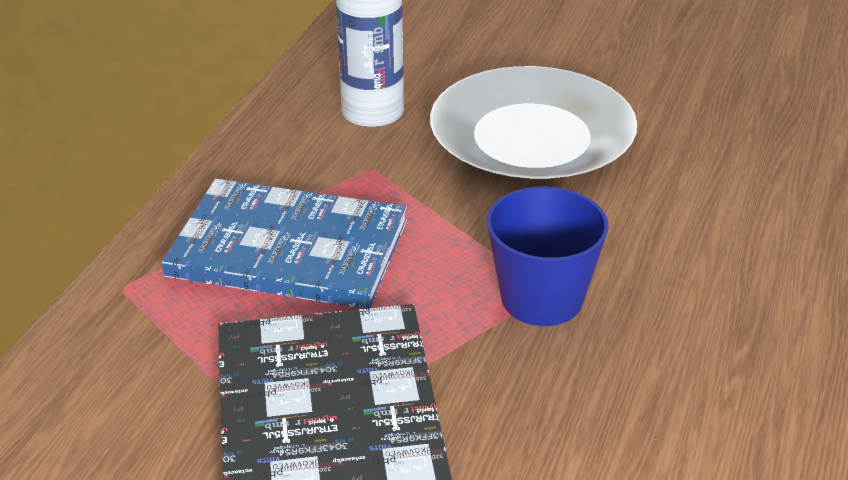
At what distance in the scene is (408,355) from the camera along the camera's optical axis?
0.936m

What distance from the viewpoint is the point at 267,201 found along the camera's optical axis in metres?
1.088

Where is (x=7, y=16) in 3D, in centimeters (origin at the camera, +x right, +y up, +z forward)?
(-106.3, 57.0, 325.8)

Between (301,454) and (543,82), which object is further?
(543,82)

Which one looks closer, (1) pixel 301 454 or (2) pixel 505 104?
(1) pixel 301 454

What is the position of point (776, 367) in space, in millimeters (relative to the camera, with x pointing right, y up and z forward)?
(262, -95, 948)

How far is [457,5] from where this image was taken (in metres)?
1.396

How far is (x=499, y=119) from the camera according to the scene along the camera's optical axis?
1208 millimetres

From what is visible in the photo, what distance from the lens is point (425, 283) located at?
102.6 cm

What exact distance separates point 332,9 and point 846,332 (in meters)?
0.673

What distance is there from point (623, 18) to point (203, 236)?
0.561 meters

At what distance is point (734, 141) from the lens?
1185 millimetres

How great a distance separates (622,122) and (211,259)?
0.405 meters

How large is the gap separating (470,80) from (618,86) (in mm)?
150

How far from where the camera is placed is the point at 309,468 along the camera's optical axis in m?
0.851

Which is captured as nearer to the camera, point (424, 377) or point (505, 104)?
point (424, 377)

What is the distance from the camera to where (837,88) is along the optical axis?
125.8 centimetres

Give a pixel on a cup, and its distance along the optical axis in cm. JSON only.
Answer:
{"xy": [546, 235], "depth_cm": 101.5}
